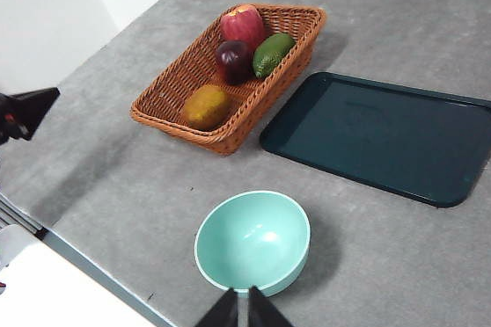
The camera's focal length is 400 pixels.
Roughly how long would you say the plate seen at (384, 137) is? That's around 0.273 meters.
